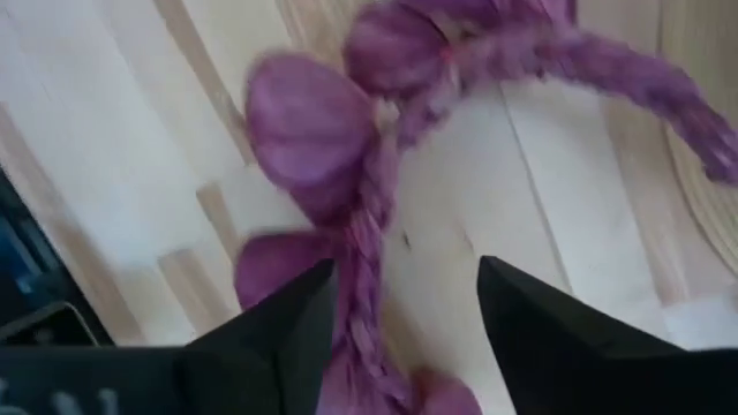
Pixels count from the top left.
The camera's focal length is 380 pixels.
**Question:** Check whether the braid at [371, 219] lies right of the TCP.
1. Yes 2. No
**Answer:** 2.

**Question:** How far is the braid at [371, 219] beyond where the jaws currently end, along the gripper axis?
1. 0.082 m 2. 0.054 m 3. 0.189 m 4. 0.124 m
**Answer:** 2.

